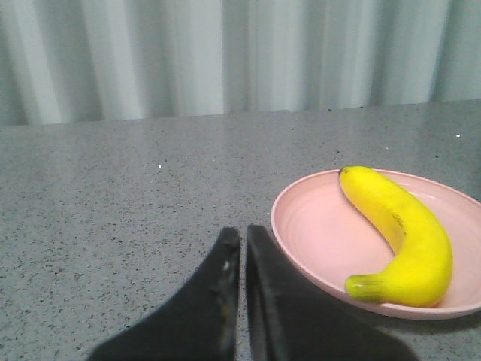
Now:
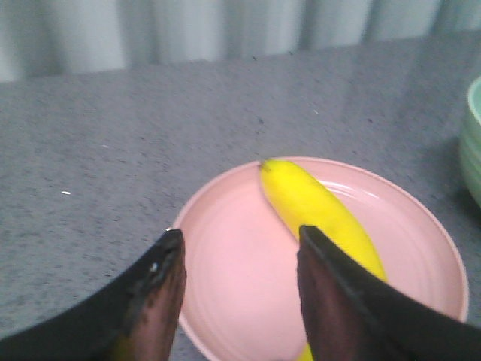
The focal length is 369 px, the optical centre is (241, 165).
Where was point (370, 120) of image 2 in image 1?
[436, 156]
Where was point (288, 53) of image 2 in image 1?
[360, 107]
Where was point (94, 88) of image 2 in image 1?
[201, 125]
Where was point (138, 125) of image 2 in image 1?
[237, 149]
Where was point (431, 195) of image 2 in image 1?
out of view
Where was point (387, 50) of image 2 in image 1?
[453, 108]
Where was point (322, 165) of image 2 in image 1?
[393, 176]
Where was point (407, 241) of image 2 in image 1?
[470, 233]
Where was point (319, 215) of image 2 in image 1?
[390, 198]
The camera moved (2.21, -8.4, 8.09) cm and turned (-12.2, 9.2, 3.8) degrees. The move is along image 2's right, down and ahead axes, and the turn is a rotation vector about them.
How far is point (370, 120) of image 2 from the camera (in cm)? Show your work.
Match in image 1: (436, 156)
Lens distortion: small
Corrected for the turn = (436, 156) rotated by (12.2, -9.2, -3.8) degrees = (367, 68)
Shift in y = 68 - 120 = -52 px
Pixels from centre = 68 - 165 = -97 px
Depth = (focal length * move down - pixels from centre * move ahead) / shift = (369 * (-8.4) - (-97) * 8.09) / (-52) = (-3099.6 - (-784.73)) / (-52) = -2314.87 / (-52) = 44.5 cm
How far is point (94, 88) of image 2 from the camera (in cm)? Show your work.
Match in image 1: (201, 125)
Lens distortion: small
Corrected for the turn = (201, 125) rotated by (12.2, -9.2, -3.8) degrees = (130, 45)
Shift in y = 45 - 88 = -43 px
Pixels from centre = 45 - 165 = -120 px
Depth = (focal length * move down - pixels from centre * move ahead) / shift = (369 * (-8.4) - (-120) * 8.09) / (-43) = (-3099.6 - (-970.8)) / (-43) = -2128.8 / (-43) = 49.5 cm
